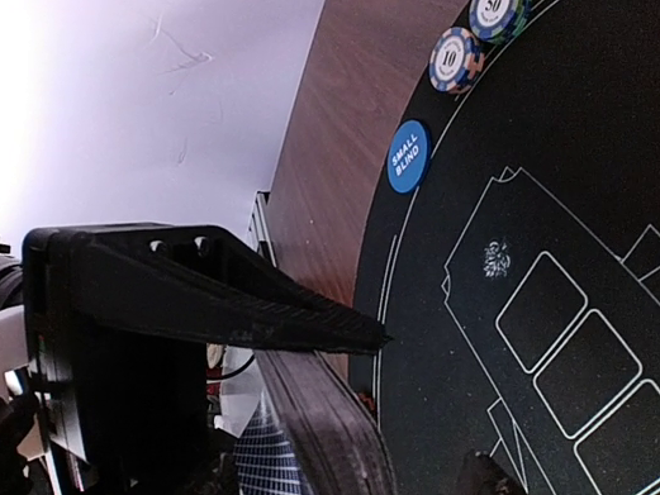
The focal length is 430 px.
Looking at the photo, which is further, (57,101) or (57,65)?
(57,101)

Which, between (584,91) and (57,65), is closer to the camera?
(584,91)

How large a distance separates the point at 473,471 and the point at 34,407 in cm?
12.3

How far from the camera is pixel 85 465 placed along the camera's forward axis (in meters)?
0.115

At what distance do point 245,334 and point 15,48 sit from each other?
2.114 ft

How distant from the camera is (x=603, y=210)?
0.458 feet

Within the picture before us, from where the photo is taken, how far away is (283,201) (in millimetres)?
578

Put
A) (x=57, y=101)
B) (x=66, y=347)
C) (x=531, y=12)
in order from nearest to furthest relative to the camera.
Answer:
(x=66, y=347) → (x=531, y=12) → (x=57, y=101)

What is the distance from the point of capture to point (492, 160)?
0.202 meters

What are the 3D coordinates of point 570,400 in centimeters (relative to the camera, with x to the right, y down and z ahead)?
(9.5, 6.1, 14.5)

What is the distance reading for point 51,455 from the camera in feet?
0.365

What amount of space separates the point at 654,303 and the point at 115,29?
0.643 m

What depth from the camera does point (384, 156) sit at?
0.316 m

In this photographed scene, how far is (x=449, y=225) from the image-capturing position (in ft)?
0.765

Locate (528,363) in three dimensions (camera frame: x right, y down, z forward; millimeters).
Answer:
(86, 51, 169)

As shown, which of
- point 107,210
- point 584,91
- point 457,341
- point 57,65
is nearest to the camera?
point 584,91

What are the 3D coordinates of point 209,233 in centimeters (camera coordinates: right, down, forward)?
(-4.0, -0.5, 13.9)

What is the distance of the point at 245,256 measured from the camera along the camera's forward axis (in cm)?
13.8

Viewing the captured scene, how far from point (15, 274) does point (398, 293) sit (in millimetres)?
220

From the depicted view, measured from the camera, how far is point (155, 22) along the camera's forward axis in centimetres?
50.5

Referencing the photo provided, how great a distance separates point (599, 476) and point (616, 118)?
0.137 m

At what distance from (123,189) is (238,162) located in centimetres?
20.5

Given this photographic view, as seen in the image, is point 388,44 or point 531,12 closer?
point 531,12
